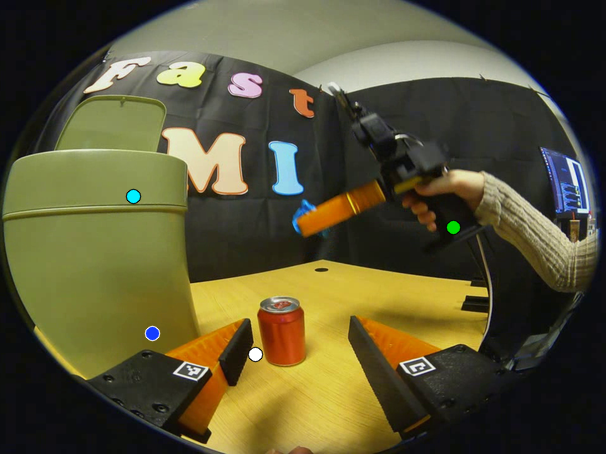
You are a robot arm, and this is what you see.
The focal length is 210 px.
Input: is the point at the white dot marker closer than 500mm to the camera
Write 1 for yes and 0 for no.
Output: 1
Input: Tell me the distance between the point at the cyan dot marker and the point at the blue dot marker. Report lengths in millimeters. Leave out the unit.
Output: 115
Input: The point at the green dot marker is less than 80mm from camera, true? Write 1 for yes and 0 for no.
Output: 0
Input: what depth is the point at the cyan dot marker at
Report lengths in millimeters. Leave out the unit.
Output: 93
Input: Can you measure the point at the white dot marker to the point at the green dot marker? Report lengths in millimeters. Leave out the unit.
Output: 338
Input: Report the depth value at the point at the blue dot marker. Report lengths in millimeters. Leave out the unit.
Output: 101
